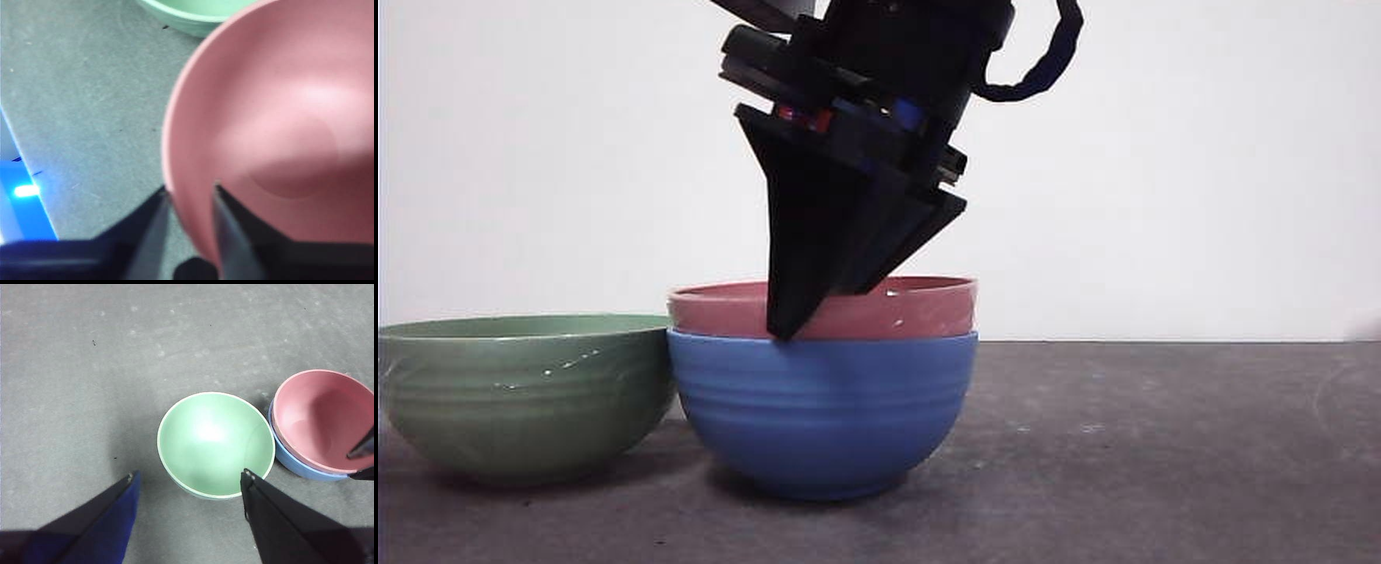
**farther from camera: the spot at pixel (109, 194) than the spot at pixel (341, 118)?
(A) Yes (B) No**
(A)

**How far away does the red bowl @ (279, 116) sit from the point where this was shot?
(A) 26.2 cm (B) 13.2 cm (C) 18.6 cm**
(C)

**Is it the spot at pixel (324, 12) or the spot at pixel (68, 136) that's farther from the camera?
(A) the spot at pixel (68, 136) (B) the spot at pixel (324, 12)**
(A)

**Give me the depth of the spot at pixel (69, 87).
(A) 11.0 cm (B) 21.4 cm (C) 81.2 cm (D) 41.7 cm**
(B)

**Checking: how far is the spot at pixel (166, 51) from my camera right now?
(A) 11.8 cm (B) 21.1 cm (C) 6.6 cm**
(B)

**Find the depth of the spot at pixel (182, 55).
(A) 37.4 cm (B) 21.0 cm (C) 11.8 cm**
(B)

